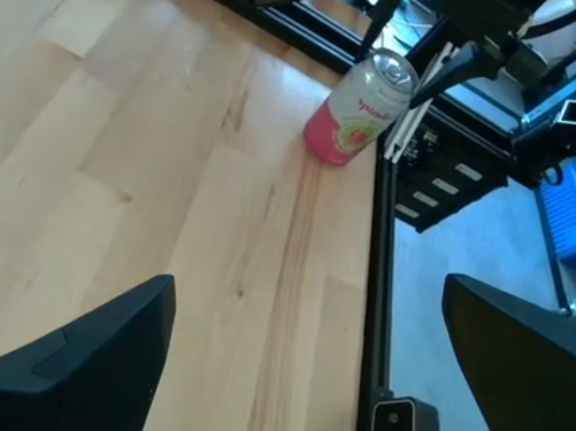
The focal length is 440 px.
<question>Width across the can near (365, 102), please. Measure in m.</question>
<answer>About 0.064 m across.</answer>
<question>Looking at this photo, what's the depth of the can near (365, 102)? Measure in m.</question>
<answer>0.412 m.</answer>
